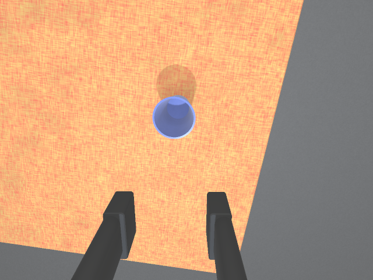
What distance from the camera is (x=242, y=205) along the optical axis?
0.568m

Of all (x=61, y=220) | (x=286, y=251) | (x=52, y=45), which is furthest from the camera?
(x=286, y=251)

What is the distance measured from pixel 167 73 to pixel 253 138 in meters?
0.217

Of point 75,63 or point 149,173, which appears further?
point 149,173

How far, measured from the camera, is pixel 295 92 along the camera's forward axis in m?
1.189

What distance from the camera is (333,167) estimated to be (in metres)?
1.297

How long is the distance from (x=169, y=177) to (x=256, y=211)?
0.993 m

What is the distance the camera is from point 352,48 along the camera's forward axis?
3.680 ft

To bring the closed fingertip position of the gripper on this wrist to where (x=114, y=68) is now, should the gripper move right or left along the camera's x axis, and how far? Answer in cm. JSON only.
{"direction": "left", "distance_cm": 12.8}

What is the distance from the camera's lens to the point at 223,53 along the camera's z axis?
0.471m

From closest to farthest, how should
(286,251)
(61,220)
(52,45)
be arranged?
(52,45)
(61,220)
(286,251)

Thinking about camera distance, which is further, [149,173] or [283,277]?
[283,277]

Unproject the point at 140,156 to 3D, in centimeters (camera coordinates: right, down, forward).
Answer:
(-9.9, 3.4, 54.1)

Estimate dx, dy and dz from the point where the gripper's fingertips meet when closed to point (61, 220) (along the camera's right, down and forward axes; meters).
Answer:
(-0.287, 0.151, 0.461)

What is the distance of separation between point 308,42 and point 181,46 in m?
0.887

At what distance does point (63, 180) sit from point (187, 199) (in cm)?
28.1

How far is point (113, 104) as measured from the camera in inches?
20.04

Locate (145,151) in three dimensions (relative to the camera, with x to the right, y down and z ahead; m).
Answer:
(-0.087, 0.025, 0.538)

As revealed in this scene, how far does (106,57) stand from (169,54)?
0.121 m

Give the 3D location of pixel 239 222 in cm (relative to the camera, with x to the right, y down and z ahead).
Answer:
(12.1, 19.1, 58.3)

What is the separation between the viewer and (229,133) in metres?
0.518

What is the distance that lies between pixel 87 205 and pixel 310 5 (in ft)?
3.780

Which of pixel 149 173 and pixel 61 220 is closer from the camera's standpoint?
pixel 149 173

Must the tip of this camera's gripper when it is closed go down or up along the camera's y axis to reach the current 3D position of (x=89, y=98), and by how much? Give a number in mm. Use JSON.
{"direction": "up", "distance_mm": 122}

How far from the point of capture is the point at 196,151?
53.3 centimetres

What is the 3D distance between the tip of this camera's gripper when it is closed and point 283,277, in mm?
1700

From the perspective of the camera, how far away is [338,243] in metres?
1.436
